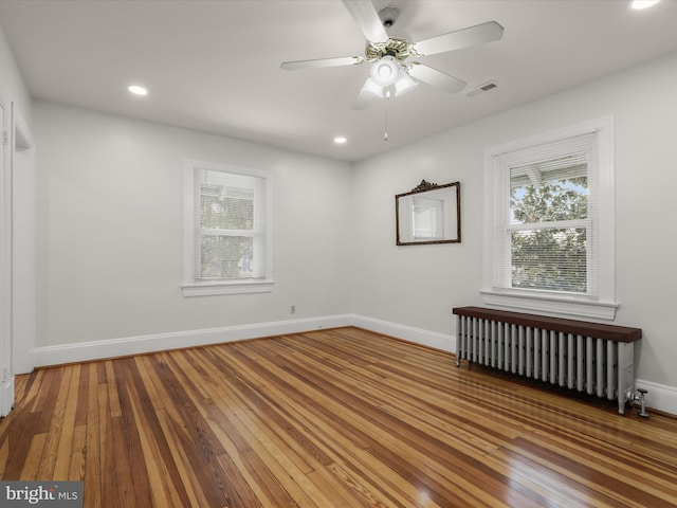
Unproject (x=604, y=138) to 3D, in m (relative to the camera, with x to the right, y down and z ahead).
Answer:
(2.25, -0.98, 3.01)

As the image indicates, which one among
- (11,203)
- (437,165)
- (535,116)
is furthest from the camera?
(437,165)

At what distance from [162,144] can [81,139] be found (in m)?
0.78

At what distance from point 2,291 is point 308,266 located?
3508mm

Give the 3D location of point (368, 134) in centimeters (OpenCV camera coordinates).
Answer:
(38, -152, 455)

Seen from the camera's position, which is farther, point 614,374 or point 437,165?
point 437,165

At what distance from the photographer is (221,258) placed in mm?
4676

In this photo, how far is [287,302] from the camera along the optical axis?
5.20 m

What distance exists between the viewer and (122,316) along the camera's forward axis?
13.1ft

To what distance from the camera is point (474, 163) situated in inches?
160

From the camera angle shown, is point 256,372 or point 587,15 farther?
point 256,372

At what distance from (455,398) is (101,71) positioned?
4.00 metres

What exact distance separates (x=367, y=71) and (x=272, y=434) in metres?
2.84

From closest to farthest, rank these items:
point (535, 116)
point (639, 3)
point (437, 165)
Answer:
point (639, 3)
point (535, 116)
point (437, 165)

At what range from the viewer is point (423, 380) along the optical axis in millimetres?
3295

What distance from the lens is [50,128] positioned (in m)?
3.61

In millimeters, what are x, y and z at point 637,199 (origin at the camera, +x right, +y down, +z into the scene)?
(2375, -433, 2830)

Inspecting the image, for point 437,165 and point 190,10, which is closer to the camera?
point 190,10

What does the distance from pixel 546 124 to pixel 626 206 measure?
1.06 meters

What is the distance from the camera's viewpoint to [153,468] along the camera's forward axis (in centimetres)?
189

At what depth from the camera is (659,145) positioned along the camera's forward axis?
2.72m

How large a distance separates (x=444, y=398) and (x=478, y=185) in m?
2.36

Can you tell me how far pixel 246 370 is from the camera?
3.54 metres
